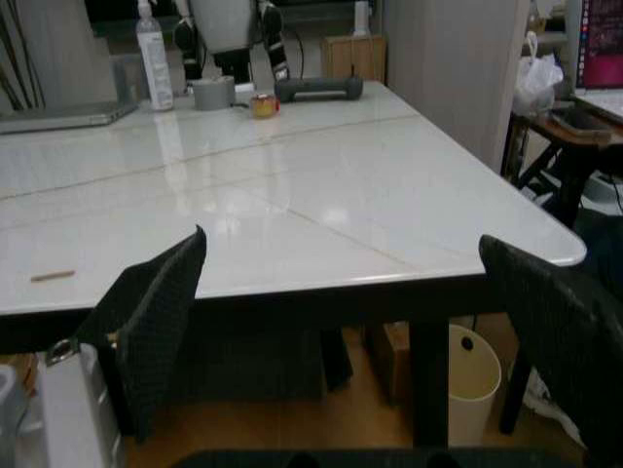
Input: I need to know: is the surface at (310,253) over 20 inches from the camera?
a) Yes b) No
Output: b)
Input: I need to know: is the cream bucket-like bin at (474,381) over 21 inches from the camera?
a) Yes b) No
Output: a)
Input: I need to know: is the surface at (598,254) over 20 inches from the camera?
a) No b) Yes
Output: b)
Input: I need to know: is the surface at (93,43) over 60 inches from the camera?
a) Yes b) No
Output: a)
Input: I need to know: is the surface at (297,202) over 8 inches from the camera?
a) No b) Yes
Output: b)
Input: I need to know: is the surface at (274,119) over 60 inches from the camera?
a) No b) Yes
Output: a)
